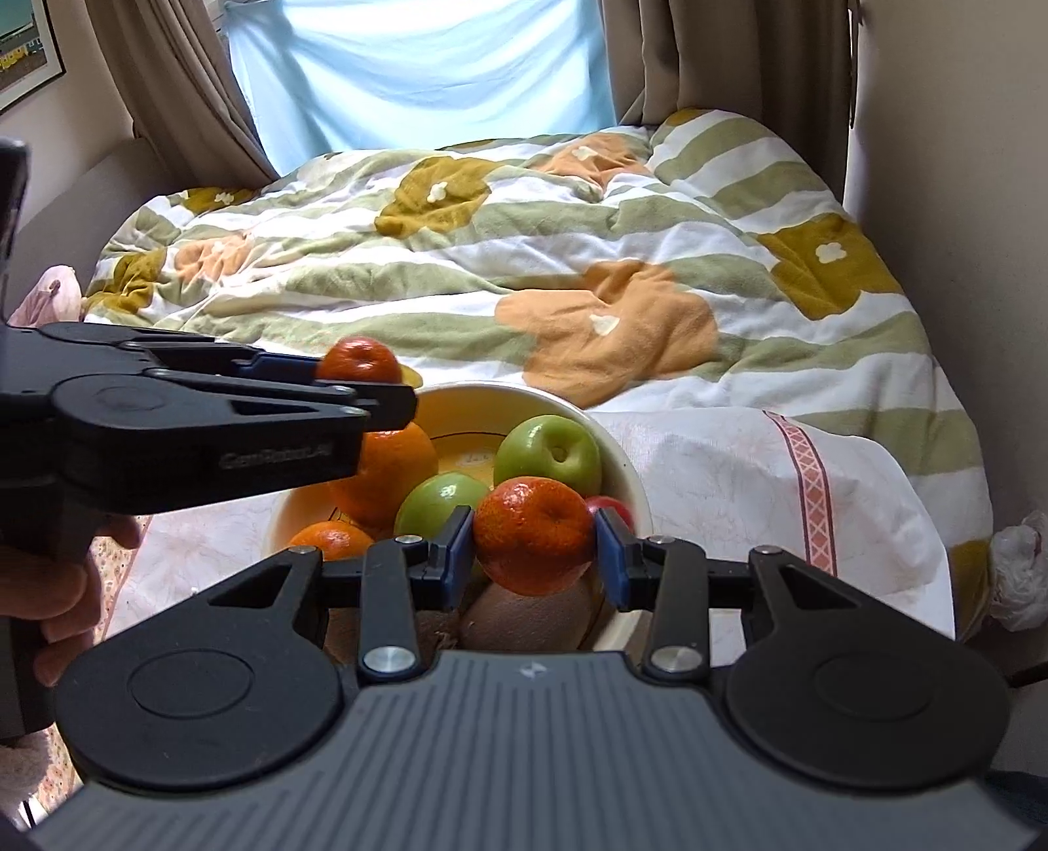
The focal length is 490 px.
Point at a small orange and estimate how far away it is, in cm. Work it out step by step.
Pixel: (532, 527)
Opposite edges: (534, 476), (534, 596)
Span in the image = 596 - 476 = 120 px
Actual span ≈ 3.4 cm
Depth = focal length × actual span / span in the image = 490 × 3.4 / 120 = 13.9 cm
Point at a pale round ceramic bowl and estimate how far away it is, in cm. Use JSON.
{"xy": [467, 417], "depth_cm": 29.0}
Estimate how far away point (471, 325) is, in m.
0.63
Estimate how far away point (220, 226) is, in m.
1.05
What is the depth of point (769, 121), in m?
0.95
